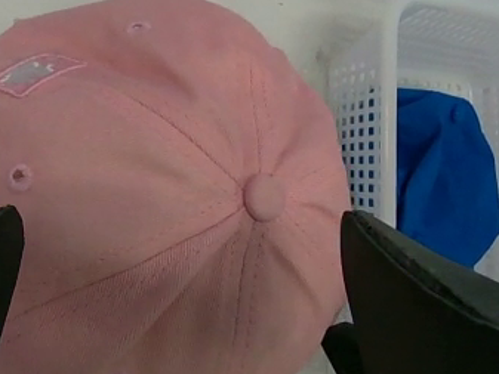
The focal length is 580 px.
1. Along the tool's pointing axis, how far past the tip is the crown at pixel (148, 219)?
0.006 metres
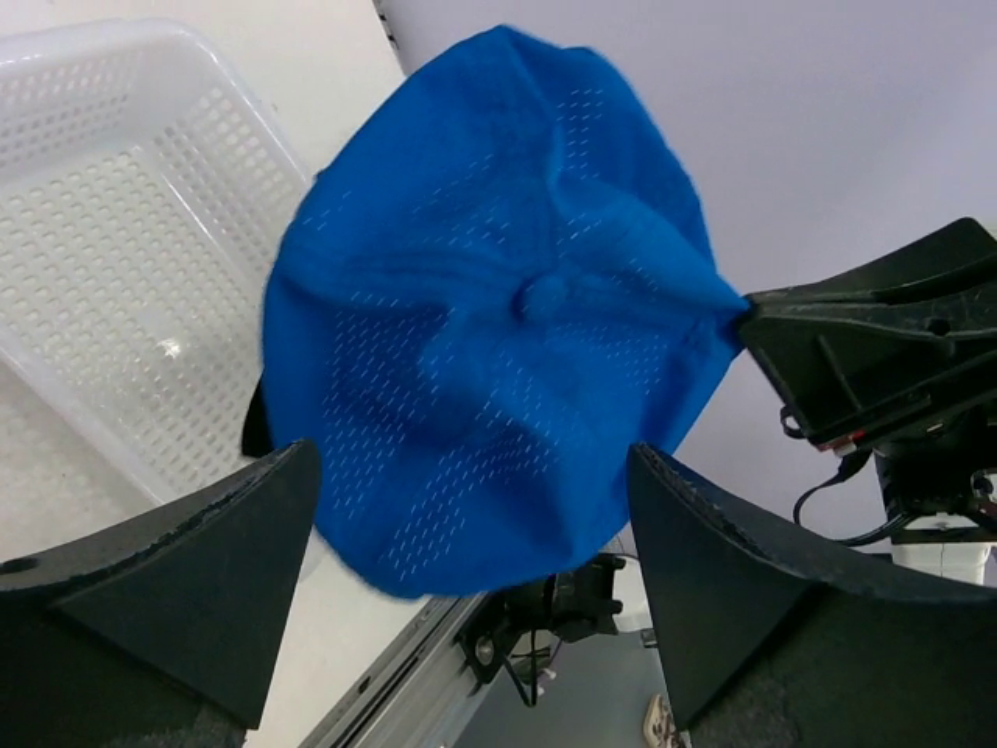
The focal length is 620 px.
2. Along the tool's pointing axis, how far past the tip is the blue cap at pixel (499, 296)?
0.060 metres
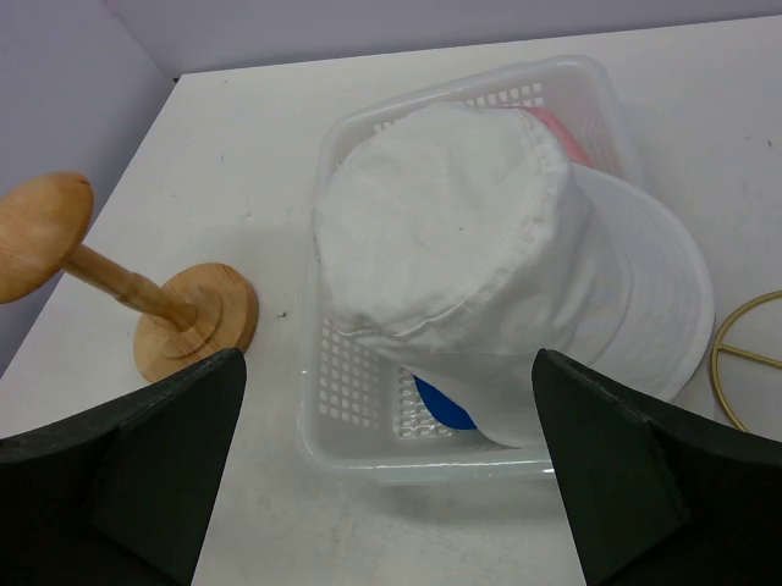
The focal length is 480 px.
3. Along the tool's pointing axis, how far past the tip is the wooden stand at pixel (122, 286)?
0.210 metres
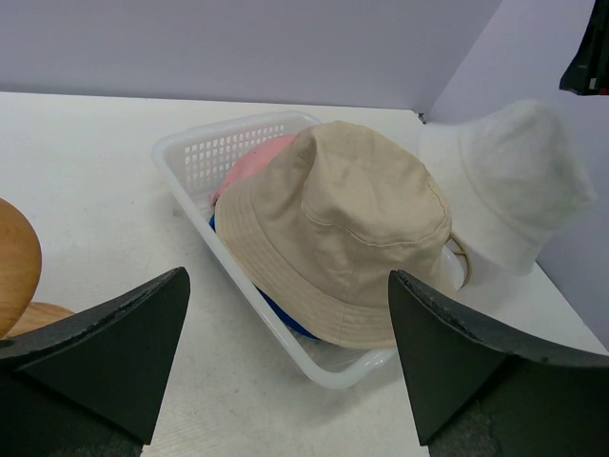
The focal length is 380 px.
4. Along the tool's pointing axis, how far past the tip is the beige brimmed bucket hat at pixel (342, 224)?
0.113 metres
